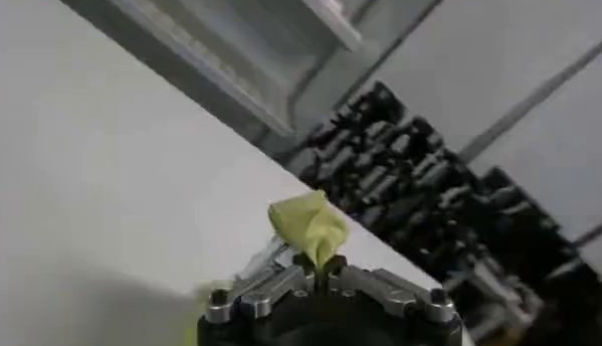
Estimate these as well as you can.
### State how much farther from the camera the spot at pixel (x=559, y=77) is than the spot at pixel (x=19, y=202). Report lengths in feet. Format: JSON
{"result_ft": 5}

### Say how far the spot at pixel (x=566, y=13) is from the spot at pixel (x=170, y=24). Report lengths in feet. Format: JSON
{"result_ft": 6}

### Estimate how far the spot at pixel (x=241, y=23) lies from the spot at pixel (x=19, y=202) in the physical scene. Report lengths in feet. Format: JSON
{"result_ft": 4}

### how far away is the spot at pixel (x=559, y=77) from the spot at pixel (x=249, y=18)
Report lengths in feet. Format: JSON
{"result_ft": 5}

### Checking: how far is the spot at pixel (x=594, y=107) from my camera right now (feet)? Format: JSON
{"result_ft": 6}

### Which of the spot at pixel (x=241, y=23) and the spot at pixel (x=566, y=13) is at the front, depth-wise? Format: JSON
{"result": "spot at pixel (x=241, y=23)"}

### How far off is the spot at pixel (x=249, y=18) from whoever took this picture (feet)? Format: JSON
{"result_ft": 4}

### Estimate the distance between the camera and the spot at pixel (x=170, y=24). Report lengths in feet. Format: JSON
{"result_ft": 4}

